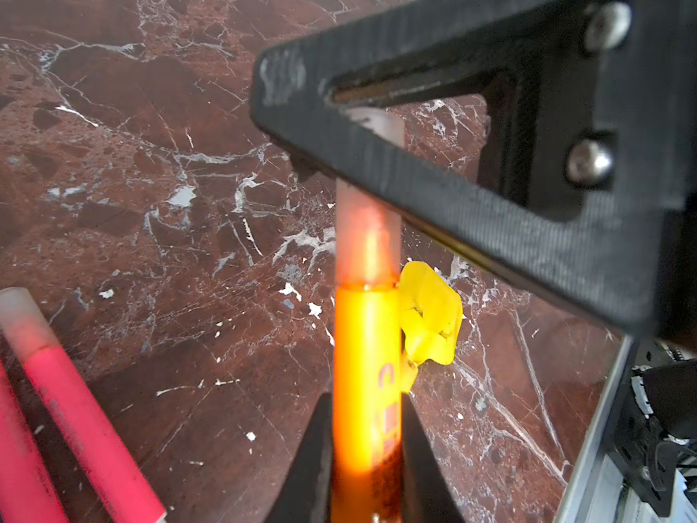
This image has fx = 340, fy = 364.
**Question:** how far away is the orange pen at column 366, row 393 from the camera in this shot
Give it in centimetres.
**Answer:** Approx. 6.7 cm.

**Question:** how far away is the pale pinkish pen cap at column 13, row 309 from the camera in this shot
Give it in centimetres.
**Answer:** Approx. 16.7 cm.

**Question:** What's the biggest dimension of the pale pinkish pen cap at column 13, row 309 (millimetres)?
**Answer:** Approx. 35 mm.

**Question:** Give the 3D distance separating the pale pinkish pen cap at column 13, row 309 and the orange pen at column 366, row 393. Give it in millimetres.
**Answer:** Approx. 201 mm.

